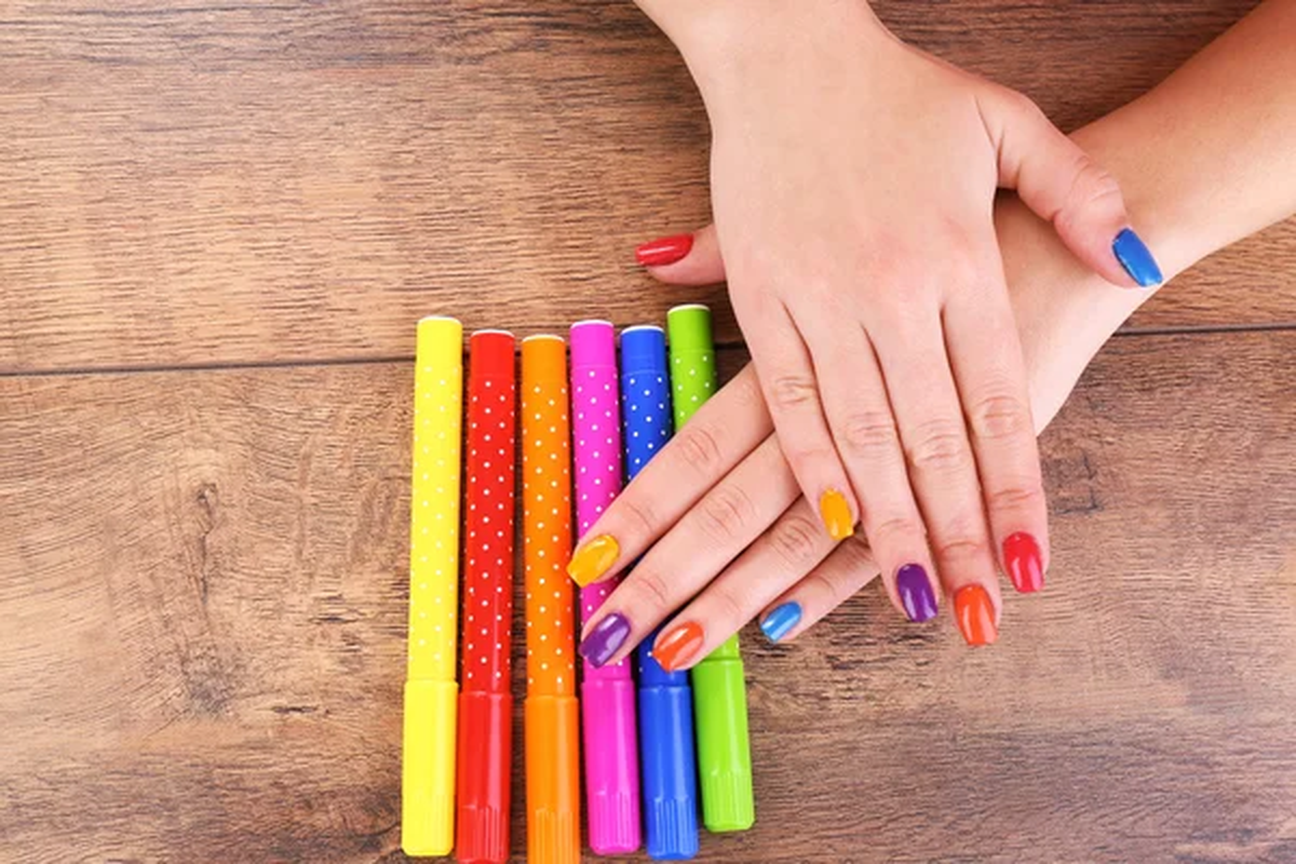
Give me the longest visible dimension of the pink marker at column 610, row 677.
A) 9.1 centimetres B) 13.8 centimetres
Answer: B)
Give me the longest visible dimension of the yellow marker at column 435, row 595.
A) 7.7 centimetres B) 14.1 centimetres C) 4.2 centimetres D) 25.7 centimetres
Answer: B)
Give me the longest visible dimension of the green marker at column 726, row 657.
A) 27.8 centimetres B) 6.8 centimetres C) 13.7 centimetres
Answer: C)
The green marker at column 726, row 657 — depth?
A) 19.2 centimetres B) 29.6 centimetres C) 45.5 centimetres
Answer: C)
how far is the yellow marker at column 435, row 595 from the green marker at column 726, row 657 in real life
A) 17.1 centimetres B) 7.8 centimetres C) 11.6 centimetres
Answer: B)
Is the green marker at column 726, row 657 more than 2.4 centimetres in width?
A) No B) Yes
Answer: A)
